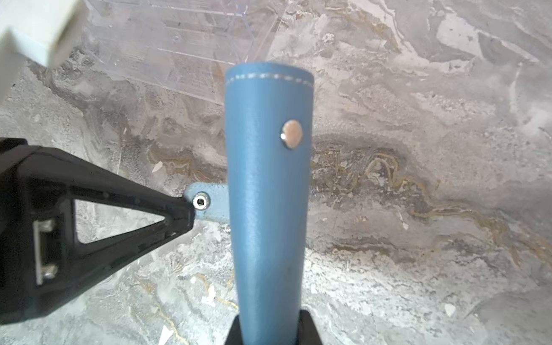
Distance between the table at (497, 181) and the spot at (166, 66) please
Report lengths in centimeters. 28.6
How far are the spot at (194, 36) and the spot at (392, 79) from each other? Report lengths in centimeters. 19.3
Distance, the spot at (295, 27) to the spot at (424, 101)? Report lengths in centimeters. 11.9
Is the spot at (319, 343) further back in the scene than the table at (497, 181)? no
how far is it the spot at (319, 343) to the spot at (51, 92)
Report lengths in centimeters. 42.3
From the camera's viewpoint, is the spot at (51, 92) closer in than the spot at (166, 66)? no
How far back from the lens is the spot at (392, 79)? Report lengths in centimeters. 20.0
